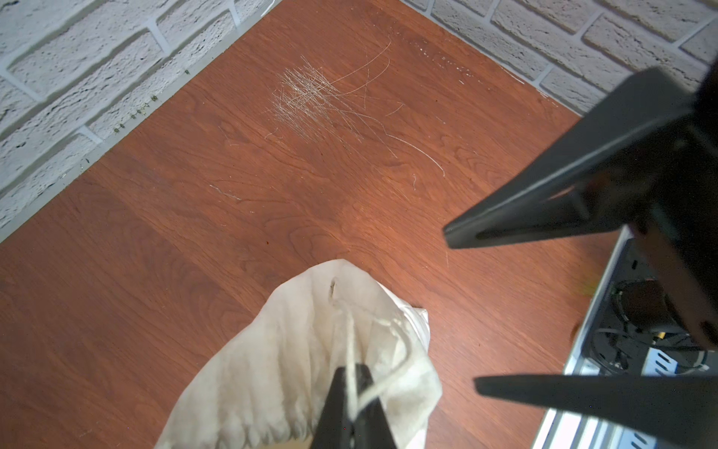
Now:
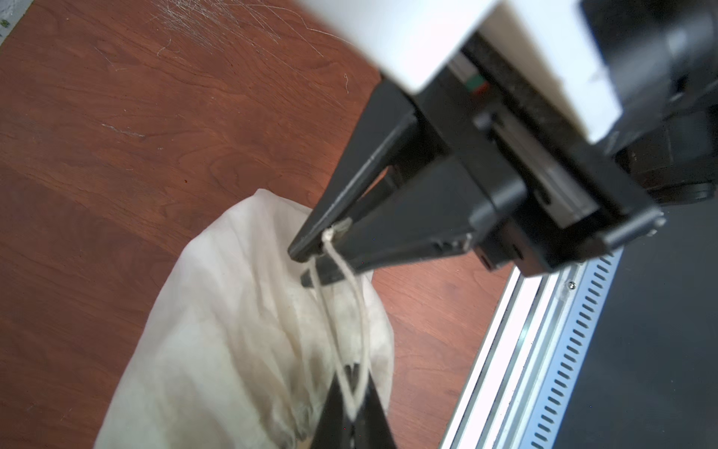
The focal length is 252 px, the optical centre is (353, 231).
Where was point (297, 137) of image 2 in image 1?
[367, 220]
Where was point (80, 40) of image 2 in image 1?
[209, 119]
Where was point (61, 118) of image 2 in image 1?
[180, 175]
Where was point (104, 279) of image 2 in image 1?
[180, 319]
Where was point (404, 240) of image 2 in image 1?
moved
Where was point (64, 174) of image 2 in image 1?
[170, 220]
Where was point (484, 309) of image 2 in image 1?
[529, 418]
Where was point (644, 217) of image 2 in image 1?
moved
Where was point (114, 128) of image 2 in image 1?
[218, 189]
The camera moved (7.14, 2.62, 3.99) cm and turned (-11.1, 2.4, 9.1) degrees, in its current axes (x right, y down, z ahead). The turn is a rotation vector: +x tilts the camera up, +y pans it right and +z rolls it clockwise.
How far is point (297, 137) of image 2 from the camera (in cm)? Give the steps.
Same point in image 1: (367, 220)
Lens distortion: small
Corrected for the turn = (367, 220) rotated by (11.1, -2.4, -9.1) degrees = (351, 169)
Shift in x = 351 − 297 = 54 px
Pixels from centre = 351 − 353 = -2 px
Depth = (focal length × move right − pixels from centre × move ahead) / shift = (252 × 7.14 − (-2) × 3.99) / 54 = (1799.28 − (-7.98)) / 54 = 1807.26 / 54 = 33.5 cm
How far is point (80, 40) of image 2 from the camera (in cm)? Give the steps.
Same point in image 1: (209, 119)
Lens distortion: small, but non-square pixels can throw off triangulation
Depth ≈ 33.0 cm
